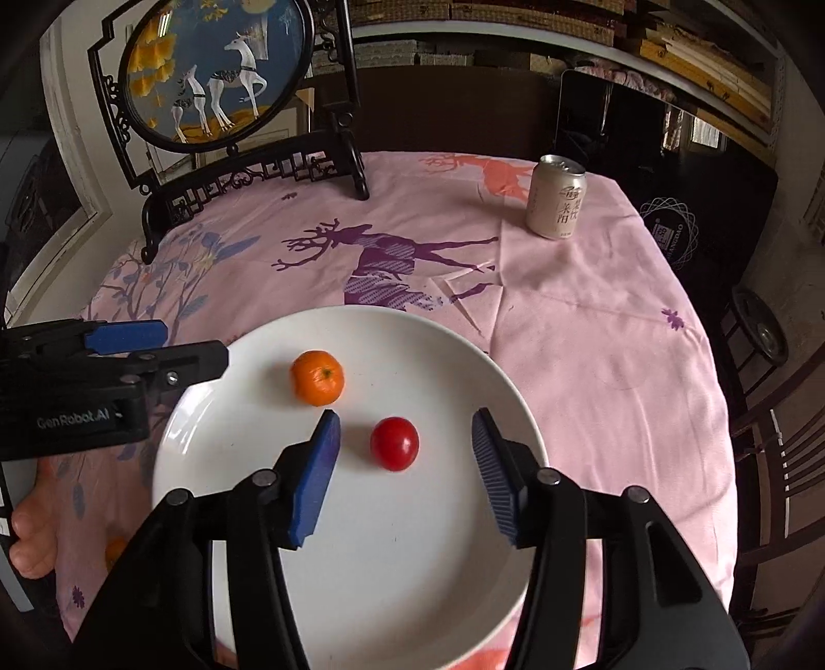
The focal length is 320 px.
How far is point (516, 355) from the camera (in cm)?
24.0
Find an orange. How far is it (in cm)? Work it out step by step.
Pixel: (317, 377)
Endpoints: (292, 382), (344, 373)
Size in the image = sqrt((344 - 292)^2 + (382 - 373)^2) = 53 px
Physical size ≈ 3.7 cm
Distance = focal length * physical size / size in the image = 320 * 3.7 / 53 = 22.3 cm
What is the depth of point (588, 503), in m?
0.069
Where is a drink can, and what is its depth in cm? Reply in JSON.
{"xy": [557, 198], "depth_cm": 29.5}
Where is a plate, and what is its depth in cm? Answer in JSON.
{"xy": [412, 567], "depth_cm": 14.9}
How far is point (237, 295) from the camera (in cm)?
29.6
